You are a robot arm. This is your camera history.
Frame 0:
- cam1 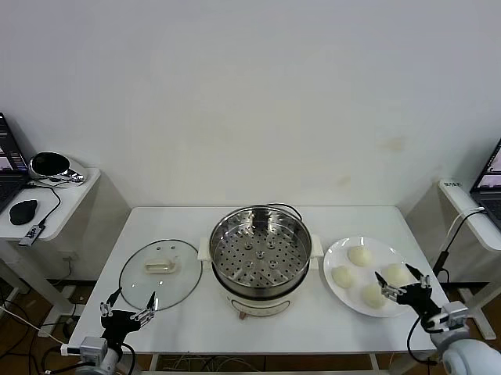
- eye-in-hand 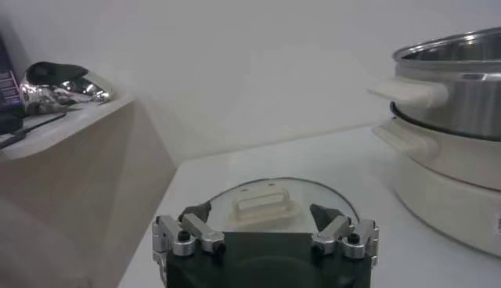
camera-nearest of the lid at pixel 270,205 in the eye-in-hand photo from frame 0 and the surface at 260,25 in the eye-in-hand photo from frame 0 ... The lid at pixel 270,205 in the eye-in-hand photo from frame 0.
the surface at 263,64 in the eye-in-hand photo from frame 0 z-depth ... 61.8 centimetres.
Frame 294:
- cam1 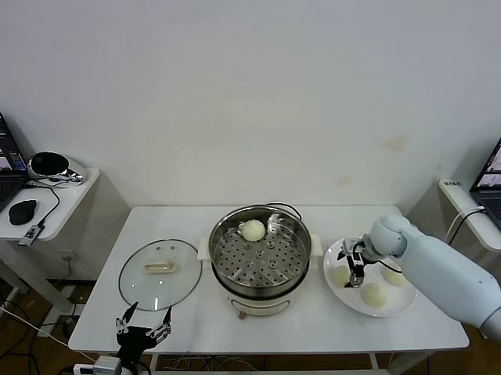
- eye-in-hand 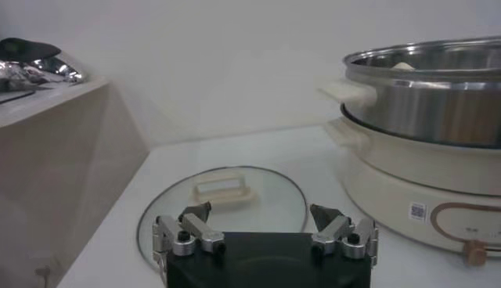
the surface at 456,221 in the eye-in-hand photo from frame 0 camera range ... 29.9 centimetres.
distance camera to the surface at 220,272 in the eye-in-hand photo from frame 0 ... 12.6 centimetres.
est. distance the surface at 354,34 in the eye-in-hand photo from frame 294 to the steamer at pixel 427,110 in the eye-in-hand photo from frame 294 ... 45.6 centimetres.
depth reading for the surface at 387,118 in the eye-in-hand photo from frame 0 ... 68.2 centimetres.
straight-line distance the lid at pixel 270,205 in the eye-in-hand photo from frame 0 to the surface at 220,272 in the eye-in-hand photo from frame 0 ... 26.4 centimetres.
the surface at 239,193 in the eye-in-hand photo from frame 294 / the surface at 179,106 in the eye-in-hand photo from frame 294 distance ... 37.1 centimetres.
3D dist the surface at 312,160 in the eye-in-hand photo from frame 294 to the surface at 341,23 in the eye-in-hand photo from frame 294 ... 34.9 centimetres.
